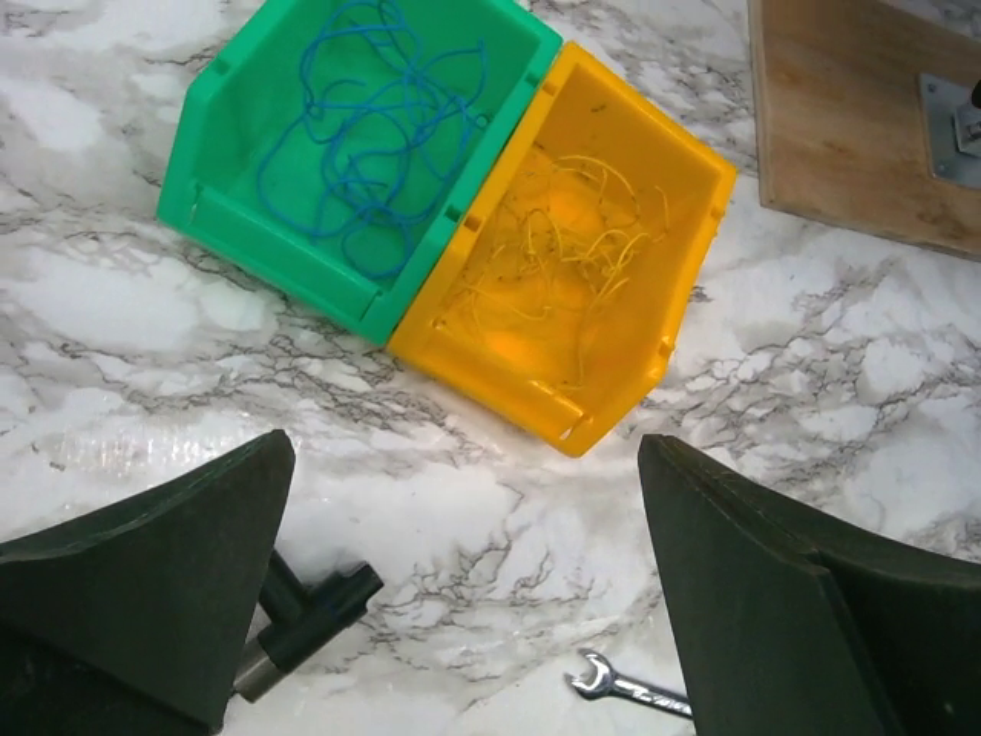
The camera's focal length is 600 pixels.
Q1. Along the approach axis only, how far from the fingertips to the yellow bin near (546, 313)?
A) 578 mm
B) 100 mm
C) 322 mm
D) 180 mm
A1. D

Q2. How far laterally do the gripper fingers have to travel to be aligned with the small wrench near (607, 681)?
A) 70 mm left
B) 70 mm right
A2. B

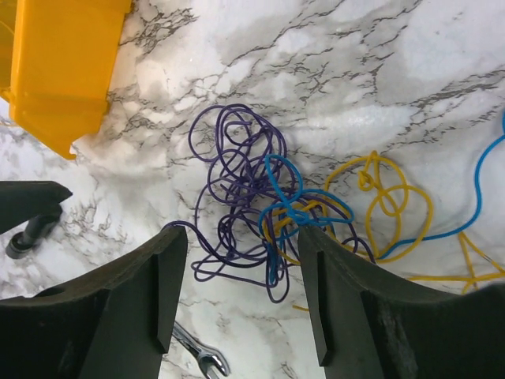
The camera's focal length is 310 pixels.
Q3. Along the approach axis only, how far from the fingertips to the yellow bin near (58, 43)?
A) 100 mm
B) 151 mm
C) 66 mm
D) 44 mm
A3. B

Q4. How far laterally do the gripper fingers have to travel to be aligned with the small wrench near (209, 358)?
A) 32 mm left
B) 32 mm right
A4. A

